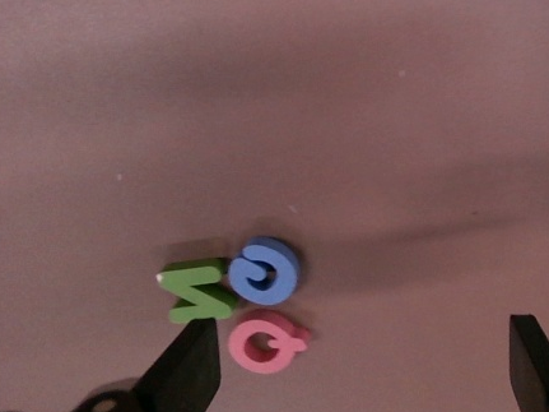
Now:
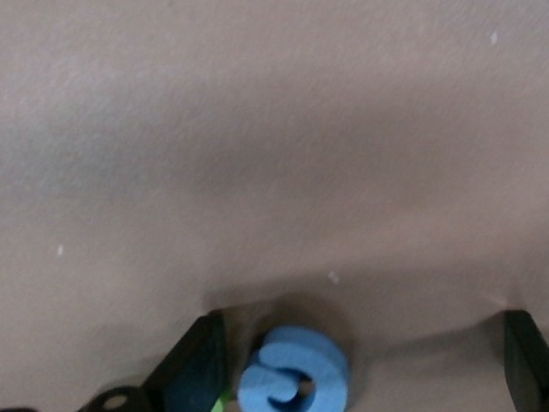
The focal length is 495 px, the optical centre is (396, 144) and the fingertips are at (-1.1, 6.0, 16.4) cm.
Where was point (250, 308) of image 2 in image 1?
[237, 224]
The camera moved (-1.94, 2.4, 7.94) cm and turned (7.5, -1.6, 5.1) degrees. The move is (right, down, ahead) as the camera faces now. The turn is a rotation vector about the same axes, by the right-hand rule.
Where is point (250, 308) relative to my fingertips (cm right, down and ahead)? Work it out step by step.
Same point in image 1: (237, 224)
Lens distortion: small
Corrected for the turn = (237, 224) rotated by (-7.5, 1.6, -5.1) degrees = (258, 305)
Parallax in x = 258 - 250 = 8 px, too small to triangulate
Depth by eye ~ 14.4 cm
Right of the camera = (x - centre x) * depth / focal length = (250 - 396) * 14.4 / 495 = -4.2 cm
Down from the camera = (y - centre y) * depth / focal length = (308 - 144) * 14.4 / 495 = 4.8 cm
From the fingertips = (right, down, depth) - fingertips = (-4.2, 4.8, 14.4) - (-1.1, 6.0, 16.4) = (-3.1, -1.2, -2.0) cm
Between the fingers? maybe
